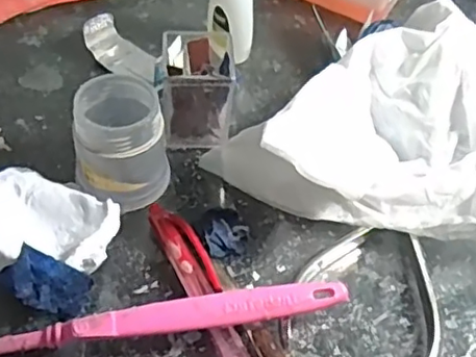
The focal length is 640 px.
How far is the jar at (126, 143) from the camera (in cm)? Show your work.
Endpoints: (122, 74), (122, 213)
True size ≈ 6.4 cm
Size in pixels = 213 − 74 = 139 px
Distance = focal length × true size / size in pixels = 640 × 6.4 / 139 = 29.5 cm
